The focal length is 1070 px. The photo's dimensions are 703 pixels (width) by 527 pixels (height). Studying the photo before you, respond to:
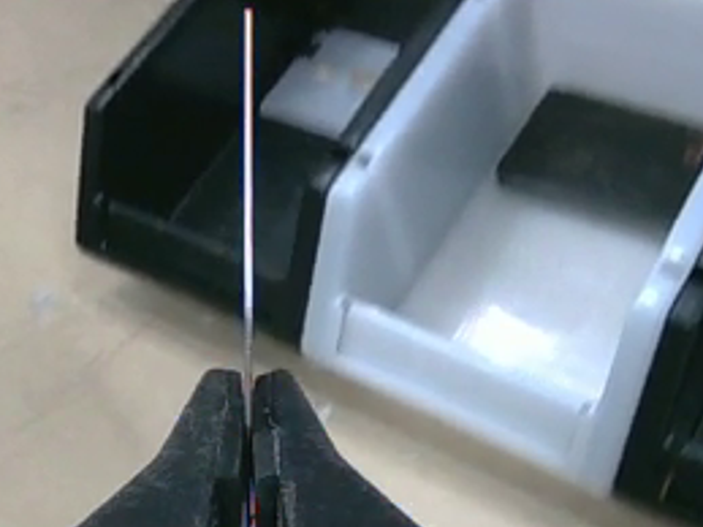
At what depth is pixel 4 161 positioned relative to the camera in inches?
21.20

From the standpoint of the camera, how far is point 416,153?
15.73 inches

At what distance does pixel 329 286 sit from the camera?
0.385 meters

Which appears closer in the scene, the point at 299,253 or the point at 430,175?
the point at 299,253

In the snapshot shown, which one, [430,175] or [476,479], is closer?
[476,479]

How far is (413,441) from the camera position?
40.2 centimetres

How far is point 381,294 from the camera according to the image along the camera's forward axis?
1.359ft

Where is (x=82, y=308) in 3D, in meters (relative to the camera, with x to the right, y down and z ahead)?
(-0.121, 0.020, 0.472)

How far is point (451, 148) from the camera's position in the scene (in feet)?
1.387

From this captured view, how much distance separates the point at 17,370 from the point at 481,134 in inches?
8.83

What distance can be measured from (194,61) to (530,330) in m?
0.185

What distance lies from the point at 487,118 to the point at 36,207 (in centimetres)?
22.4

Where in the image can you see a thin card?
(245, 183)

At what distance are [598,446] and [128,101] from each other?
9.14 inches

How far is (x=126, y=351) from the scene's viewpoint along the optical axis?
1.488 ft

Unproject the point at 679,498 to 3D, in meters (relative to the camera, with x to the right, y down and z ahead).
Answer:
(0.101, 0.073, 0.339)

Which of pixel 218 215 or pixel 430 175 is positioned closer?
pixel 430 175

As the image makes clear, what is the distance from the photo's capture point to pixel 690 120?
0.447 metres

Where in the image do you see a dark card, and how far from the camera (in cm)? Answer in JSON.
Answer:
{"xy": [606, 142], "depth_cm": 45.1}
